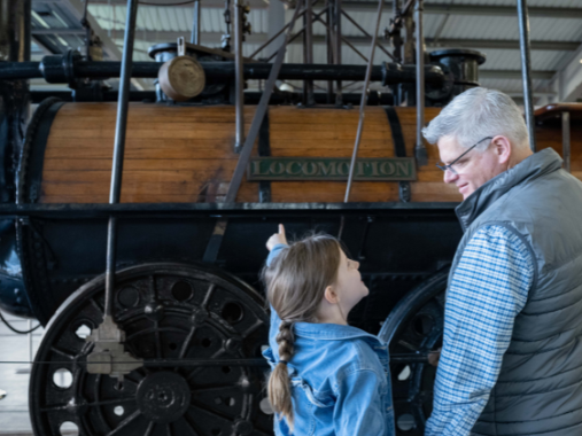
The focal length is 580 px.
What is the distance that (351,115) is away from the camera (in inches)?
141

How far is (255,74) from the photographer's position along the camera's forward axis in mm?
3631

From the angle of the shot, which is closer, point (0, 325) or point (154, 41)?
point (0, 325)

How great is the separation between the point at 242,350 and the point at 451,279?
175 cm

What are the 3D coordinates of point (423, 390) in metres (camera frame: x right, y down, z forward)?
(0.72, 0.94, 3.12)

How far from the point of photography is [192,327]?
3.04m

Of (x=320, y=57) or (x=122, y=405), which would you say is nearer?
(x=122, y=405)

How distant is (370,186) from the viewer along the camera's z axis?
3.32 metres

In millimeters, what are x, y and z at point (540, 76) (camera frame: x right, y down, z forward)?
(7102, -4047, 16124)

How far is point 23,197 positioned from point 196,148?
962mm

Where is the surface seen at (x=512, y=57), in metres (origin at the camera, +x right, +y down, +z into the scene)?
(6.07, -4.39, 15.54)

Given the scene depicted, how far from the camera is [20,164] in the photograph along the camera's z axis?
332 cm

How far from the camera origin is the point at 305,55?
443 centimetres

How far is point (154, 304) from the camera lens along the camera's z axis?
3.03 m

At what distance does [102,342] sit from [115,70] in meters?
1.62

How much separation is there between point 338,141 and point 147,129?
1.10 m

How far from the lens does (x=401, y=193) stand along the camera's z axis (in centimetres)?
332

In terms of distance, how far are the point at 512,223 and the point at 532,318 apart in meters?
0.24

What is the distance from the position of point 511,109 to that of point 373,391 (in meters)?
0.82

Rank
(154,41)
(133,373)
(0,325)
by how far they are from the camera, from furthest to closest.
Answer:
1. (154,41)
2. (0,325)
3. (133,373)

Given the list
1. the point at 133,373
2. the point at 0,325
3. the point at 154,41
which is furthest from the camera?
the point at 154,41

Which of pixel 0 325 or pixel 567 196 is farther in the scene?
pixel 0 325

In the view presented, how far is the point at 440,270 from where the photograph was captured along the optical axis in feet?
10.9
